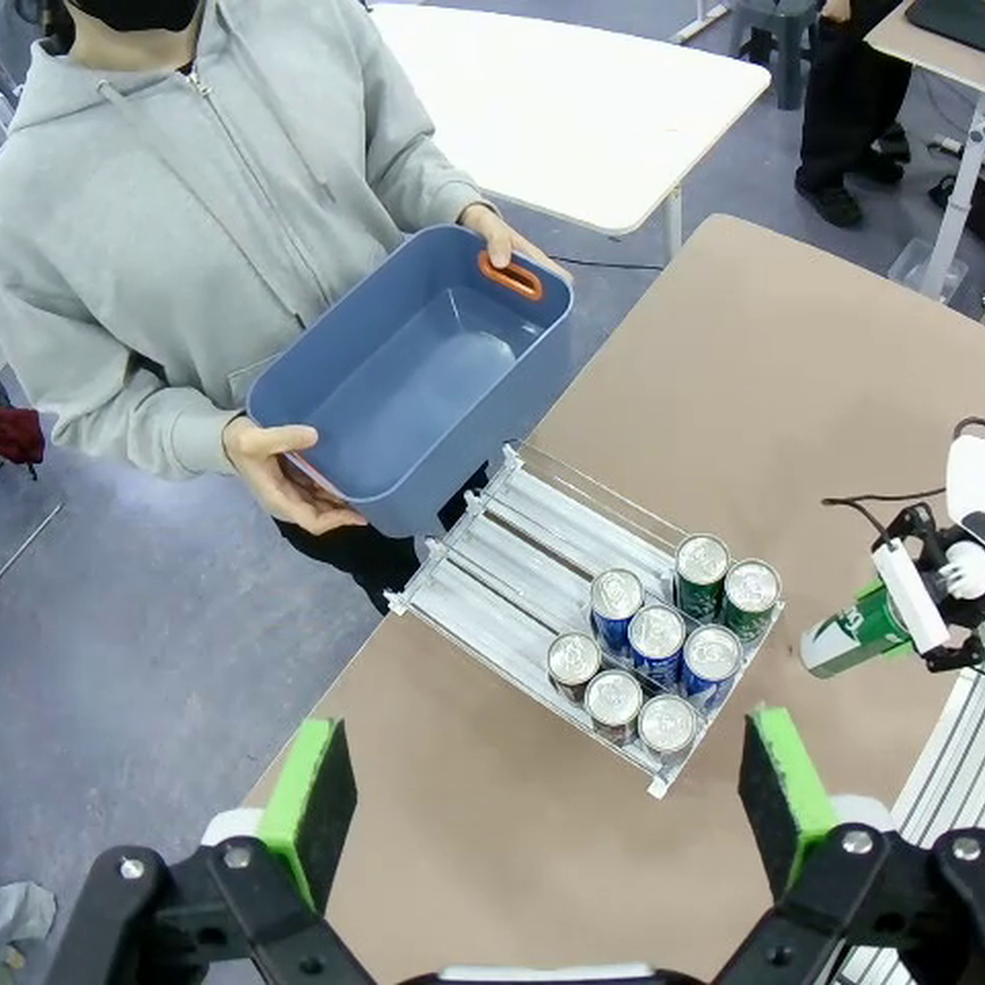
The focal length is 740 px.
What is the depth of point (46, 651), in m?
1.888
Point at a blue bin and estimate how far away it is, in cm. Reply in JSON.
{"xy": [438, 360], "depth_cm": 75.6}
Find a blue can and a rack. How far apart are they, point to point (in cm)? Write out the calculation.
Blue can: pixel (657, 631), depth ≈ 65.1 cm
Rack: pixel (501, 585), depth ≈ 84.3 cm
Difference in the image plane ≈ 15.3 cm
Depth difference = 84.3 - 65.1 = 19.2 cm
Total distance = √(difference in the image plane² + depth difference²) = √(15.3² + 19.2²) = 24.6 cm
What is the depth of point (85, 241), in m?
0.515
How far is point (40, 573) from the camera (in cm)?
202.7
